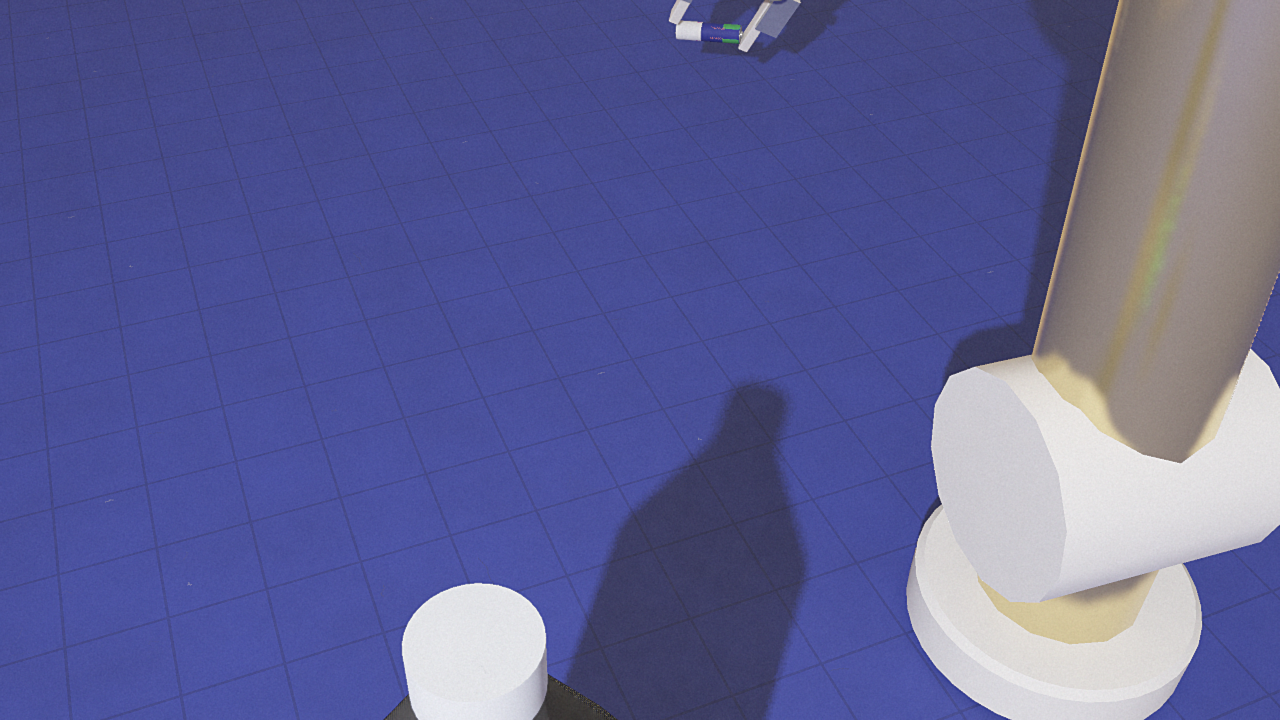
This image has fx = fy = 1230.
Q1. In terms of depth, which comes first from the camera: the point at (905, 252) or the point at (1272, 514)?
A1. point at (1272, 514)

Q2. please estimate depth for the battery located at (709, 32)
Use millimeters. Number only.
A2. 952

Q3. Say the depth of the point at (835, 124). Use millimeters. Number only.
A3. 1027

